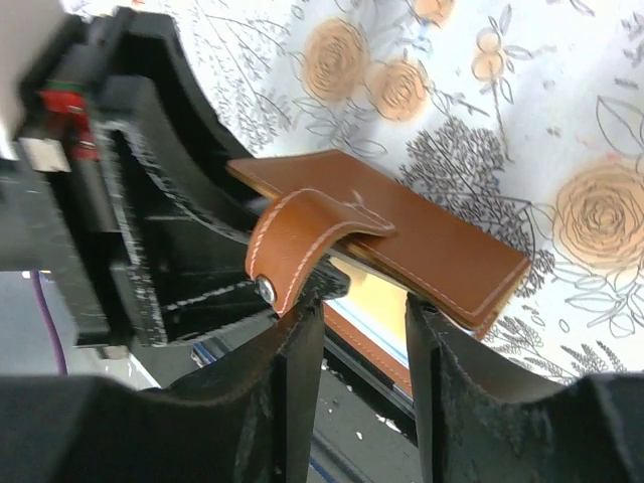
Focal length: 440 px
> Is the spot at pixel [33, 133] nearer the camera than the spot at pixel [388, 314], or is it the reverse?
spot at pixel [33, 133]
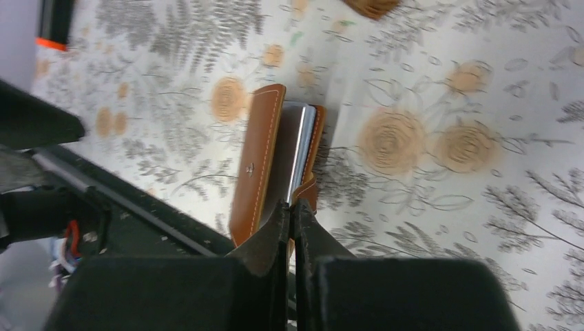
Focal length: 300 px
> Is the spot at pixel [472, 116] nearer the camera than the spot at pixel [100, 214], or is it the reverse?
spot at pixel [472, 116]
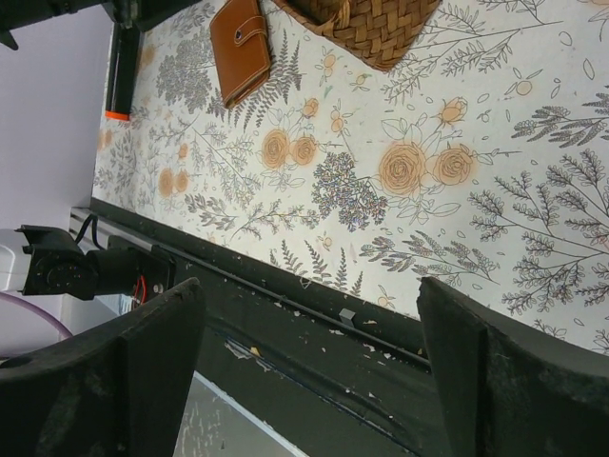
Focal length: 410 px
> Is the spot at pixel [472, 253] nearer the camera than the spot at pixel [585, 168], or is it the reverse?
spot at pixel [585, 168]
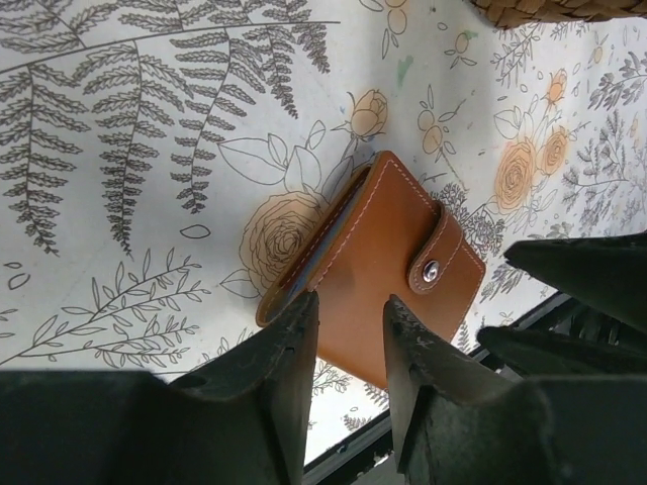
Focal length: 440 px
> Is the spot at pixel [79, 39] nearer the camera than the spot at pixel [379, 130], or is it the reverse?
spot at pixel [79, 39]
